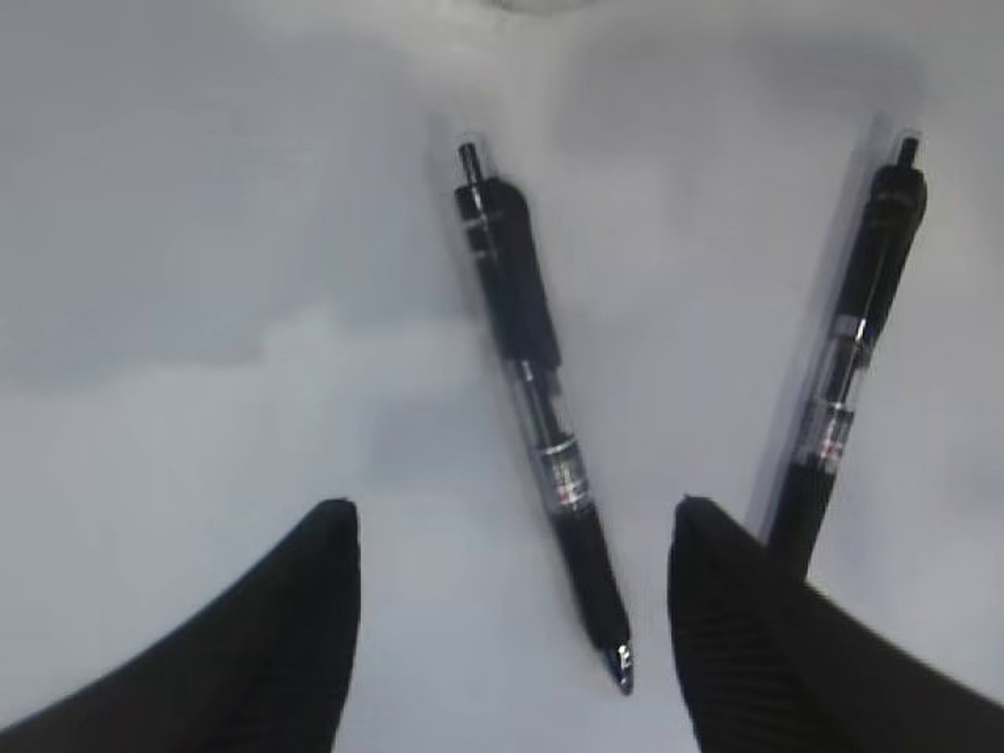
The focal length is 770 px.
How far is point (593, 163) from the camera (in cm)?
19.2
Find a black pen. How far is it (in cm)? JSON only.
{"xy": [490, 203], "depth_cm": 17.8}
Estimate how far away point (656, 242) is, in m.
0.199
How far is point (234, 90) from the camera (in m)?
0.166
